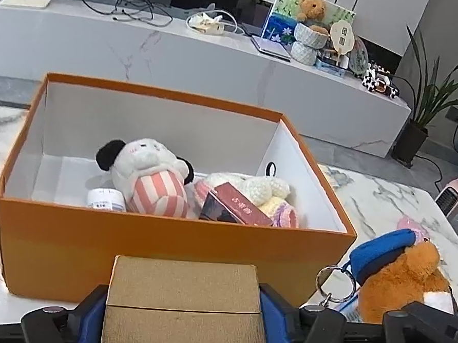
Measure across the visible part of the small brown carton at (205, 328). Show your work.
Actual size ≈ 5.0 cm
Edges: (103, 325), (263, 330)
Size in the image = sqrt((263 - 103)^2 + (330 - 325)^2) = 160 px
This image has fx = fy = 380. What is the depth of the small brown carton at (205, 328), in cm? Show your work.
Depth = focal length * actual size / size in the image = 380 * 5.0 / 160 = 11.9 cm
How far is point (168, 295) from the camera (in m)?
0.122
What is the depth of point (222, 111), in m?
0.450
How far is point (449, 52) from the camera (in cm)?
161.2
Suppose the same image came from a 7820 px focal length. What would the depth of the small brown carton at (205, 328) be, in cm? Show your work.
Depth = focal length * actual size / size in the image = 7820 * 5.0 / 160 = 244.4 cm
